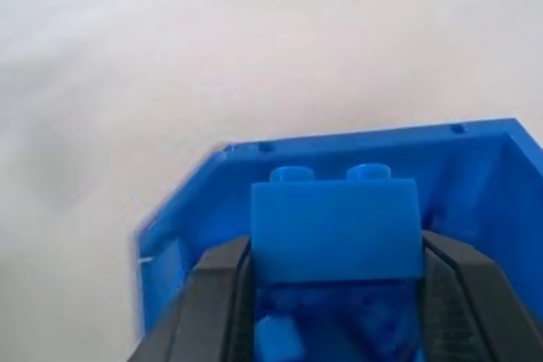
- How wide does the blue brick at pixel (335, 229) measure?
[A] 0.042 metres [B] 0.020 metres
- B
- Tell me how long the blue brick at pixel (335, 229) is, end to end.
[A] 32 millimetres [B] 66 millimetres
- A
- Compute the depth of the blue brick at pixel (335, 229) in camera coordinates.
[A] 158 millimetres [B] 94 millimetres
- B
